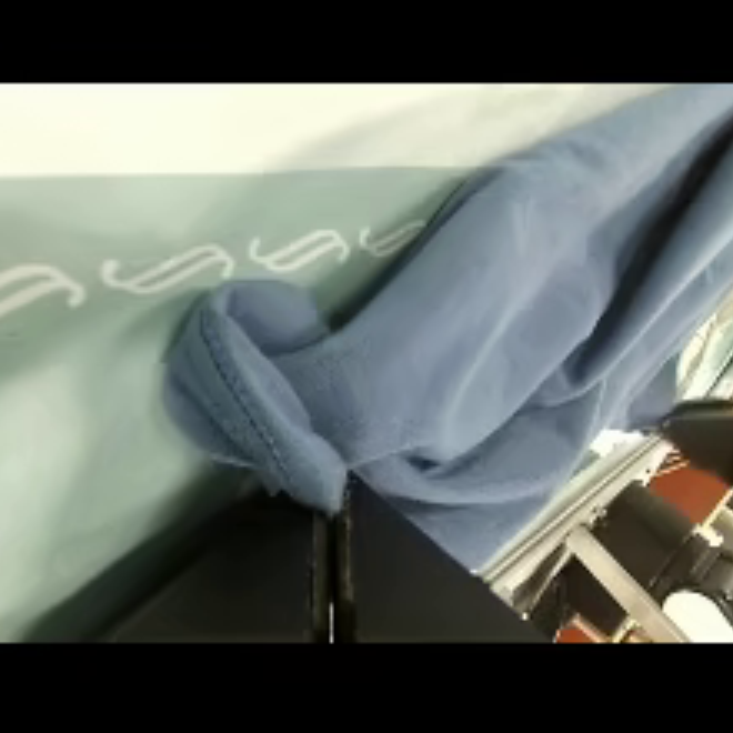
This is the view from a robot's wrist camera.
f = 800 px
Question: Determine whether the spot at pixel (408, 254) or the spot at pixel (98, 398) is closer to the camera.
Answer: Closer: the spot at pixel (98, 398)

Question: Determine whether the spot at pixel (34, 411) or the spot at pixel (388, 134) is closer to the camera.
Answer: Closer: the spot at pixel (34, 411)

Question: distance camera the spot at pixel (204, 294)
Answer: Roughly 16.4 centimetres.

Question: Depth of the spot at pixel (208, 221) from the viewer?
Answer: Close to 15.3 centimetres.

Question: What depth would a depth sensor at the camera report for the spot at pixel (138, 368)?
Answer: Roughly 16.2 centimetres.

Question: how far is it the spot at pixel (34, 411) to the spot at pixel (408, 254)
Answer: approx 10.7 centimetres

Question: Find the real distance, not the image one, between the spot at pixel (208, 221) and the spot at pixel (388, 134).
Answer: About 5.0 centimetres, straight-line.

